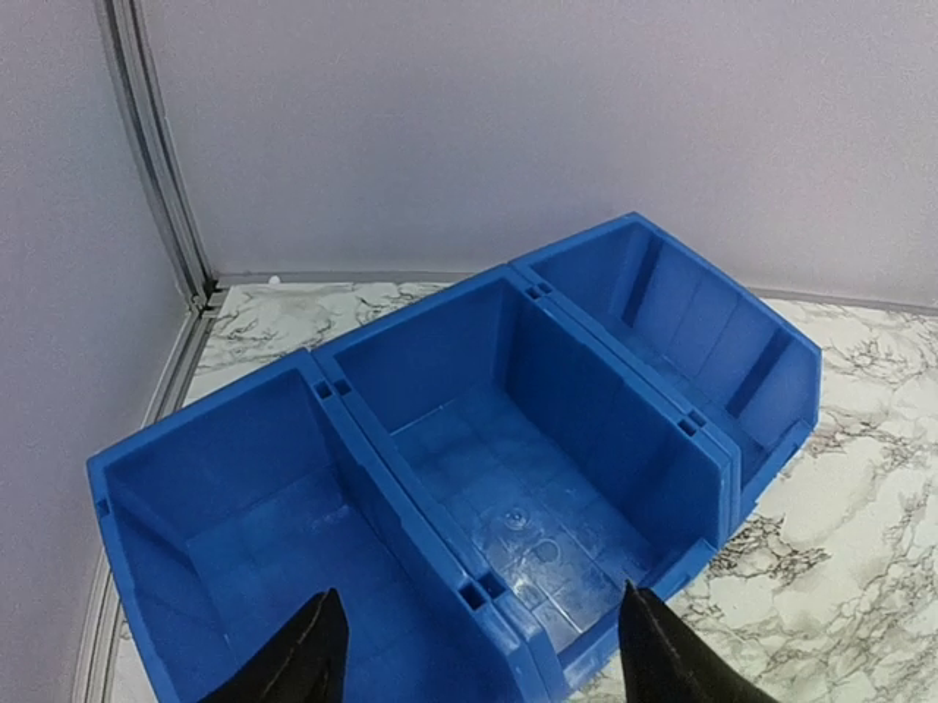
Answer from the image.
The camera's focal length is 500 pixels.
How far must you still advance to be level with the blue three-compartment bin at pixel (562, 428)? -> 0.245 m
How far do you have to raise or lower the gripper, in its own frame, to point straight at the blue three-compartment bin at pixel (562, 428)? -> down 0.108 m
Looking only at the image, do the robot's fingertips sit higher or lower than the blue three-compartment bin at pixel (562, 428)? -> lower
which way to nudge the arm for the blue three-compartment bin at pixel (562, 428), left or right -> right
